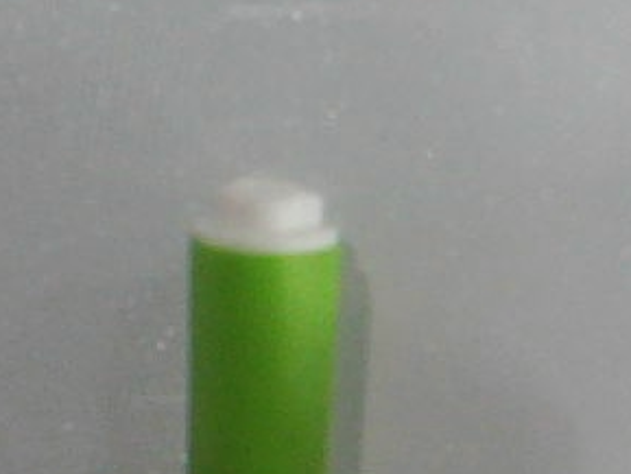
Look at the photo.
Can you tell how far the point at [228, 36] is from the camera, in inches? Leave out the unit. 4.5
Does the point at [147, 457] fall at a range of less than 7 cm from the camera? No
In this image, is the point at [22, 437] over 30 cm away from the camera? No
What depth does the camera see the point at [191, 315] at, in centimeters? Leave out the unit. 10.8
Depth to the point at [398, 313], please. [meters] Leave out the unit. 0.118
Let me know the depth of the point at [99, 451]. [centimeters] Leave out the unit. 12.2
